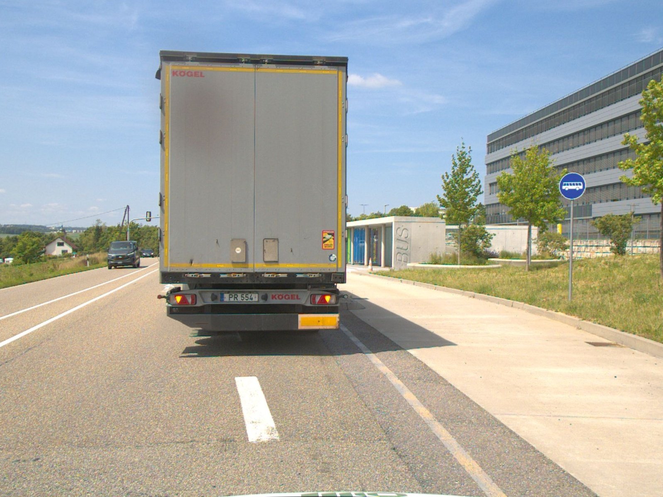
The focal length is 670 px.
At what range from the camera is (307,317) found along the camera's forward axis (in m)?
9.10

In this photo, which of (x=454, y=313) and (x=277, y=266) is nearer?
(x=277, y=266)

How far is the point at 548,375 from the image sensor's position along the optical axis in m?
8.02

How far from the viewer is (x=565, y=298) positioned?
16480 millimetres

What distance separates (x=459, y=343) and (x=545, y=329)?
2.86 m

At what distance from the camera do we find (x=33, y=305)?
1752cm

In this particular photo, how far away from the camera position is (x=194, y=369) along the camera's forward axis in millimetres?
8340

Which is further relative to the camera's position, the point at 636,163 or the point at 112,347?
the point at 636,163

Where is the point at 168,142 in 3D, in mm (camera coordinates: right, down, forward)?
(-2155, -1340, 8807)

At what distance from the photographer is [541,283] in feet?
65.2

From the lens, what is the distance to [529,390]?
7098mm

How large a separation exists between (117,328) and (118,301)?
6408 mm

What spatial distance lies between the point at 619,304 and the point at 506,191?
13246mm

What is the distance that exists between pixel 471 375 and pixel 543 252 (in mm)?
40813

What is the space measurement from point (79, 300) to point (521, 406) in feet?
51.4

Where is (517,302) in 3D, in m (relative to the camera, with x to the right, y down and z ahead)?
(4.67, 1.30, 16.92)

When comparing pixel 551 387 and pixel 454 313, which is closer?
pixel 551 387

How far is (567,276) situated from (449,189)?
14.3 meters

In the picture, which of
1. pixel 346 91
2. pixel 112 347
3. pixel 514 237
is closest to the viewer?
pixel 346 91

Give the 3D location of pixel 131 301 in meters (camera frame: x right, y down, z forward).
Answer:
(-5.47, 1.39, 18.22)

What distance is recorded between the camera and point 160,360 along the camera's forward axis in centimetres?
877

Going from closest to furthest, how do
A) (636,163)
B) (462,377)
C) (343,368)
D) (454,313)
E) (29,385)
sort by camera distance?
(29,385) < (462,377) < (343,368) < (454,313) < (636,163)

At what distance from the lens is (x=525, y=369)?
843 centimetres
